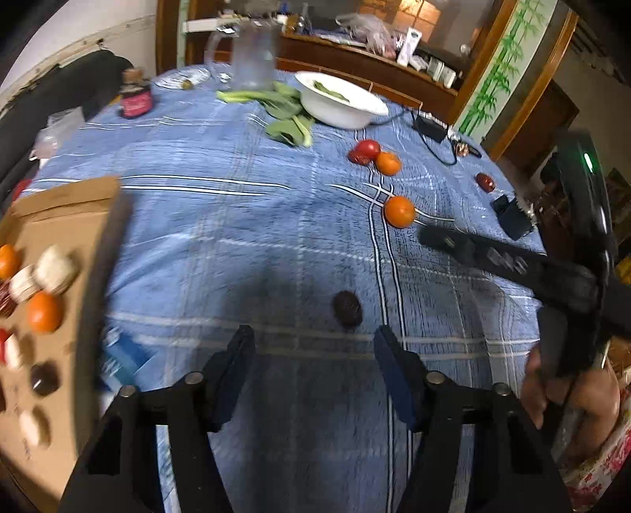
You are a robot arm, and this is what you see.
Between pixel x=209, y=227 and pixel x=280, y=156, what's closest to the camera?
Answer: Pixel x=209, y=227
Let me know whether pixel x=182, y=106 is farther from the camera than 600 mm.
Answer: No
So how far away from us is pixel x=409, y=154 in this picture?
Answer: Roughly 333 mm
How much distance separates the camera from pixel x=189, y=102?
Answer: Roughly 301 mm
